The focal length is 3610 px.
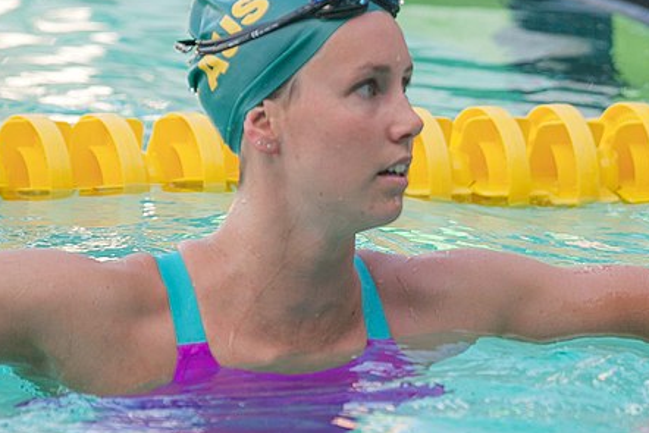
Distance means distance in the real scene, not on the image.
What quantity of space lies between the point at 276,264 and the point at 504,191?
16.9 ft

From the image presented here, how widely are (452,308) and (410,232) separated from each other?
3.64 m

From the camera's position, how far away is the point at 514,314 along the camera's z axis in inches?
289

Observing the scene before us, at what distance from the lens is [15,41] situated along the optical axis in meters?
16.7

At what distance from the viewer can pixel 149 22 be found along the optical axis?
17.4 m

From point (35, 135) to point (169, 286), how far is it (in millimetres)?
5172

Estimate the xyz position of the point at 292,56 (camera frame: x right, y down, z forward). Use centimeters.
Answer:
(-6, -30, 666)

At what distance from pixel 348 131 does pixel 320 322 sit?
0.67m

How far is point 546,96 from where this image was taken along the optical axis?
49.6 ft

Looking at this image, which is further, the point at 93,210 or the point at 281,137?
the point at 93,210

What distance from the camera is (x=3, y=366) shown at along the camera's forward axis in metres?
7.39

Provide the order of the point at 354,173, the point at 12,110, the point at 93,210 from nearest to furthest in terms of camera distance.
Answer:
the point at 354,173, the point at 93,210, the point at 12,110

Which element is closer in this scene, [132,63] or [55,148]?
[55,148]

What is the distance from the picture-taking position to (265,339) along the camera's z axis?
702cm

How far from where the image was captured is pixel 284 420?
6873mm

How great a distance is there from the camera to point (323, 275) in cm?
686

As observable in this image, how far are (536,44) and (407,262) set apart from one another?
9605mm

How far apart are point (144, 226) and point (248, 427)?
4100 mm

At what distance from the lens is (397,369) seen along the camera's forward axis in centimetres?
726

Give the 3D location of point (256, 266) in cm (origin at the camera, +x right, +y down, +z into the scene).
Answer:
(-13, 10, 690)

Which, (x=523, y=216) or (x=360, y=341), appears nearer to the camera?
(x=360, y=341)

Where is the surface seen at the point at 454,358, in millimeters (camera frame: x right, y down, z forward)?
(270, 296, 7498)

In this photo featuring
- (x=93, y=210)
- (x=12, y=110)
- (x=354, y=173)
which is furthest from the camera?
(x=12, y=110)
